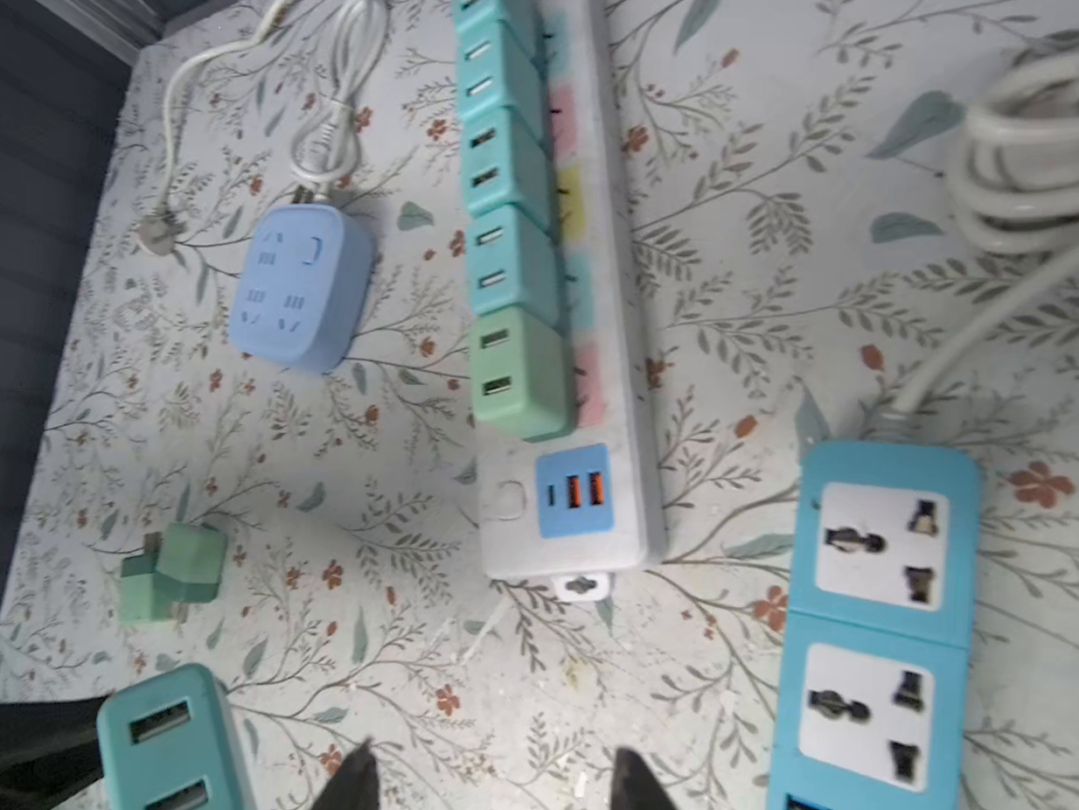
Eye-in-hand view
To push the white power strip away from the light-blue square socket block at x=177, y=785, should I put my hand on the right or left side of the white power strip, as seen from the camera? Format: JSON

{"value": "left"}

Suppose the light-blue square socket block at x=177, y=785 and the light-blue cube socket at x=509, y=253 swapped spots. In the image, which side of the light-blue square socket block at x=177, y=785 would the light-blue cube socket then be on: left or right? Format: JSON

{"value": "left"}

